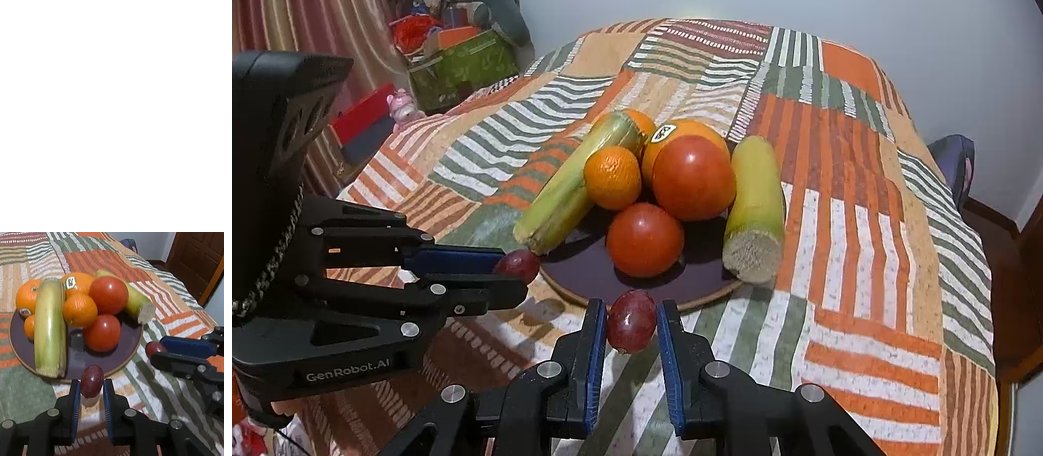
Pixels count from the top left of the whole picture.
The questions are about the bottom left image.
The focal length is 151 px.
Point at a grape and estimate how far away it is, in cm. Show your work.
Position in the image: (91, 385)
Endpoints: (86, 398), (97, 365)
Apparent span = √((97 − 86)² + (398 − 365)²) = 35 px
Actual span ≈ 2.9 cm
Distance from the camera = focal length × actual span ÷ apparent span = 151 × 2.9 ÷ 35 = 12.5 cm
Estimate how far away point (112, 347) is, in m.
0.18
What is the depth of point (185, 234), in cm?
125.9
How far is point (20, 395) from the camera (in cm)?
15.2
